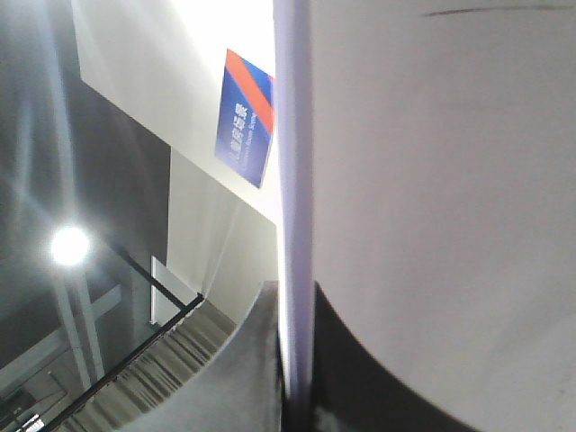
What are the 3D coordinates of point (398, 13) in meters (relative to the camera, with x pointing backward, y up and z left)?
(-0.334, 0.140, -0.083)

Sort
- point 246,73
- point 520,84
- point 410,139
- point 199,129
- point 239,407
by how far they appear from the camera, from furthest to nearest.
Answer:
point 199,129
point 246,73
point 410,139
point 520,84
point 239,407

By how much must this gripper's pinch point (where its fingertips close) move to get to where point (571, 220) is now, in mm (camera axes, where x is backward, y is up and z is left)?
(-177, 17, -188)

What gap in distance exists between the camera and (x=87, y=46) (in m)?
2.27

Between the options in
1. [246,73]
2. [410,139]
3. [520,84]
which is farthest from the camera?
[246,73]

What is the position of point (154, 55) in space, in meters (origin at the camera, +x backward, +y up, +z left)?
(-1.998, 0.648, 0.585)

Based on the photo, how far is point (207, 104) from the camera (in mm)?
1938

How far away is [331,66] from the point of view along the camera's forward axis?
0.38m

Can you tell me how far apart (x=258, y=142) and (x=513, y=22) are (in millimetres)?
1579

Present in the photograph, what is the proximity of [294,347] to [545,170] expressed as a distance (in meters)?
0.29

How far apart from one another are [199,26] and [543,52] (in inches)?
65.01

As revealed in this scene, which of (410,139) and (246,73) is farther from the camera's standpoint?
(246,73)

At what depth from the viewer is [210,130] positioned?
2.02 m

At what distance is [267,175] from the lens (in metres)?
1.90

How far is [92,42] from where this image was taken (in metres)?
2.24

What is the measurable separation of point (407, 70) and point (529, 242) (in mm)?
157

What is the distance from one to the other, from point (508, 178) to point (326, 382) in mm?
303

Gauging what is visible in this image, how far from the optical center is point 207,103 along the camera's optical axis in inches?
76.16

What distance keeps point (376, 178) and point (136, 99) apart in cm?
208.9

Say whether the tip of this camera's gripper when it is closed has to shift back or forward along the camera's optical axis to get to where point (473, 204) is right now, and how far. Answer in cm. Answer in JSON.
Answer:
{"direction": "forward", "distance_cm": 22.3}

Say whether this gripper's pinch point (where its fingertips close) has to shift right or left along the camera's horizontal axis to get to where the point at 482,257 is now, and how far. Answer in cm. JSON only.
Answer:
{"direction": "right", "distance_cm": 14.9}

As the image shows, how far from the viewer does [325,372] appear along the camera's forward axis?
0.08 meters

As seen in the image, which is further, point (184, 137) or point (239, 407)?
point (184, 137)

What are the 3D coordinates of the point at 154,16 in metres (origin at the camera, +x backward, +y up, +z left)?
(-1.888, 0.774, 0.551)

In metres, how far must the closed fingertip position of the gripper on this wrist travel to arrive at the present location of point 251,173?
1.87

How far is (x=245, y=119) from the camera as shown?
72.42 inches
